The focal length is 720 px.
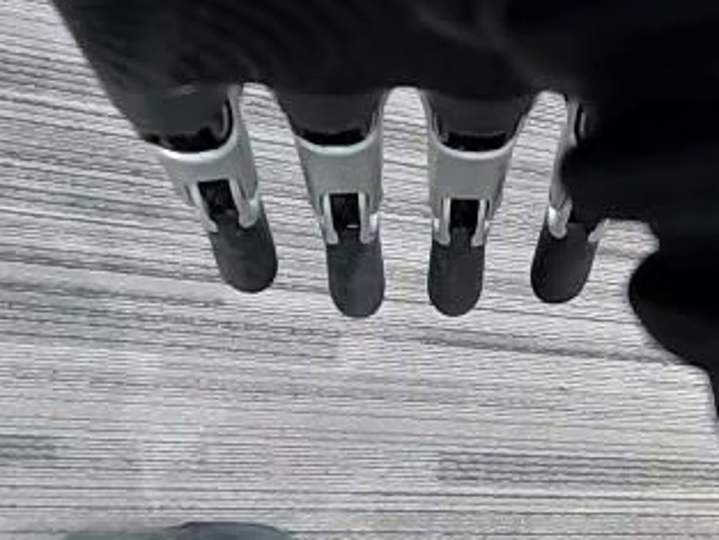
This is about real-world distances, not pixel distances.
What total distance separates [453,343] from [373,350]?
2.88 inches

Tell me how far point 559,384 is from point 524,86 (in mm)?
580

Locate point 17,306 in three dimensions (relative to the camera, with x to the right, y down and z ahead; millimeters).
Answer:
(-264, 31, 576)

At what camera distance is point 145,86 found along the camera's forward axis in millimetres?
101

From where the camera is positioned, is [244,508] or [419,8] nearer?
[419,8]

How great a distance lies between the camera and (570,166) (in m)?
0.070

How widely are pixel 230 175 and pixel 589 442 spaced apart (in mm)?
565

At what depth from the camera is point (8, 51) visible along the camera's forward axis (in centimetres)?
62.3

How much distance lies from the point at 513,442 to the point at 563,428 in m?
0.051

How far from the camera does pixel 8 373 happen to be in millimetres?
563

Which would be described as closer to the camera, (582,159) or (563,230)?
(582,159)

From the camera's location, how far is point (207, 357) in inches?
23.18

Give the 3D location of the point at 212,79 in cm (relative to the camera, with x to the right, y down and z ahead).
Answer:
(-1.8, -2.3, 9.5)

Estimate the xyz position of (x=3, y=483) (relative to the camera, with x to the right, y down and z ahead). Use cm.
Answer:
(-26.9, 16.3, 54.2)

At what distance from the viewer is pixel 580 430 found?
0.633 meters

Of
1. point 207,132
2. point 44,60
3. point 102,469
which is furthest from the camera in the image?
point 44,60

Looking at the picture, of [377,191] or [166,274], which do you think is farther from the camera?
[166,274]

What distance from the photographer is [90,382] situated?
0.570 m

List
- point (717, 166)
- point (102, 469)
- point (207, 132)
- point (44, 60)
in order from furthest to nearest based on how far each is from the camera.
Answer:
point (44, 60), point (102, 469), point (207, 132), point (717, 166)

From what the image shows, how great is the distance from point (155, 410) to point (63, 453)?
0.075 meters

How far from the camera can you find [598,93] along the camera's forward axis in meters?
0.063

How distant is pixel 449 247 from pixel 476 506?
475 mm

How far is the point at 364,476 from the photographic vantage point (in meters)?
0.587
